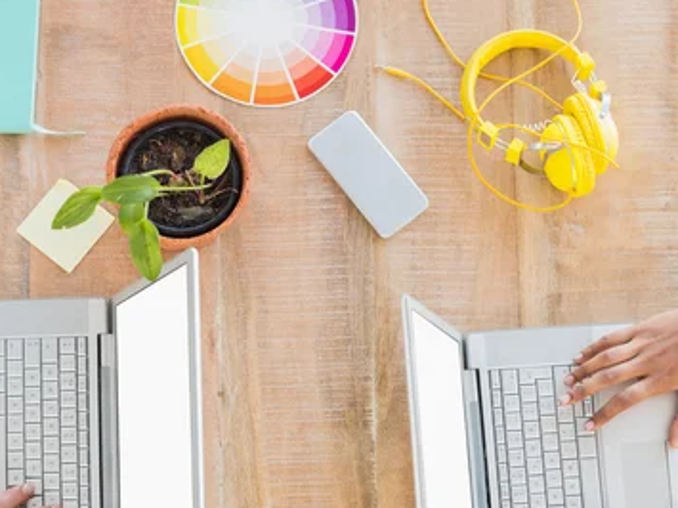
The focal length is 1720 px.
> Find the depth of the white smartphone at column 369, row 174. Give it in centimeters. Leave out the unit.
180.1
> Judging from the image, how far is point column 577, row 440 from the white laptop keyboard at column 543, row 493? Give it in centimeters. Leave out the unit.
6.4
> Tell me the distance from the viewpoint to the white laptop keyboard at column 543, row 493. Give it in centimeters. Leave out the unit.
172.6
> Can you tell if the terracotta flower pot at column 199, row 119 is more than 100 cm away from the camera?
yes
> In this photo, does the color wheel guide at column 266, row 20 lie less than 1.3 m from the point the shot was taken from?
no
